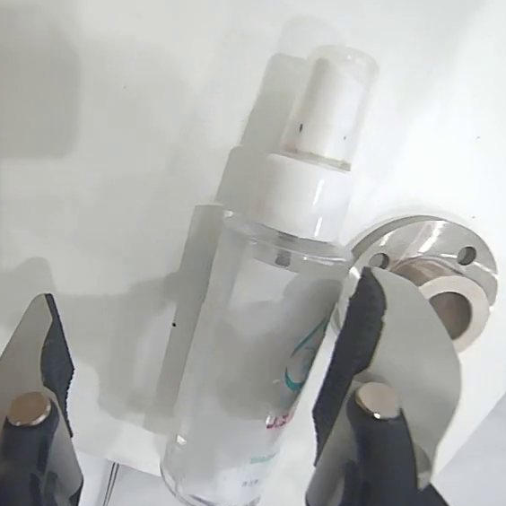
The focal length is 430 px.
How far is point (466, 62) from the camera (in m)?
0.126
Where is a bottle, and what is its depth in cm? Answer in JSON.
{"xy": [280, 266], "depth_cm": 11.3}
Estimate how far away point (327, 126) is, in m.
0.115
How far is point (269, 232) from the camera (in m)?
0.118
